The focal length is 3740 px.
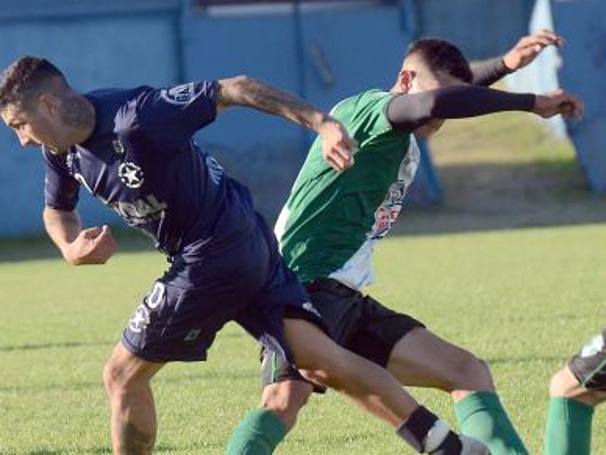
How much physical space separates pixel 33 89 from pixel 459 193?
40195 mm

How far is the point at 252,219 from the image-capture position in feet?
42.3

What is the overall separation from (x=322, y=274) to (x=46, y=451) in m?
3.84

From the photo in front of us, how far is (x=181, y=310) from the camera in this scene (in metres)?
12.5

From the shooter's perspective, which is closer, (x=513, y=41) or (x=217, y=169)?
(x=217, y=169)

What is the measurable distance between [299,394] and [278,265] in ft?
2.29

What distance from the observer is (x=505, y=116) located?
58.2 meters

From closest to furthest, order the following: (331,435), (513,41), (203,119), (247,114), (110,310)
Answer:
(203,119), (331,435), (110,310), (247,114), (513,41)

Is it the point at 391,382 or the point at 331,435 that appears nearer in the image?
the point at 391,382

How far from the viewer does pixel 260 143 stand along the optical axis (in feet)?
165

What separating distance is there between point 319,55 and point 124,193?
1510 inches

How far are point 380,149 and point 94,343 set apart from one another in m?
12.8

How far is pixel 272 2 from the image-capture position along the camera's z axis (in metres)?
50.8

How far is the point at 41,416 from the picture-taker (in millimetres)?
19372

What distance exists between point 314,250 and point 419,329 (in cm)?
48

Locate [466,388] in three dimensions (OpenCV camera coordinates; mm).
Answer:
(589, 580, 13512)

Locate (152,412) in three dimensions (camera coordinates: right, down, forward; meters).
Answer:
(-0.52, 0.64, 12.89)

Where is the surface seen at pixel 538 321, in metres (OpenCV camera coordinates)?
(1.59, 0.64, 25.39)

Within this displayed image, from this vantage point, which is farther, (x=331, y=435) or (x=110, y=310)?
(x=110, y=310)

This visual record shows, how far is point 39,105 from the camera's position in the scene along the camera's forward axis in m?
12.3

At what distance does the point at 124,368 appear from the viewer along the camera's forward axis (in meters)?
12.7

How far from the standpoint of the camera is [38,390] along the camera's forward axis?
21.6 meters

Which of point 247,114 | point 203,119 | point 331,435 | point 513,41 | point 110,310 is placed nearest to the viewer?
point 203,119
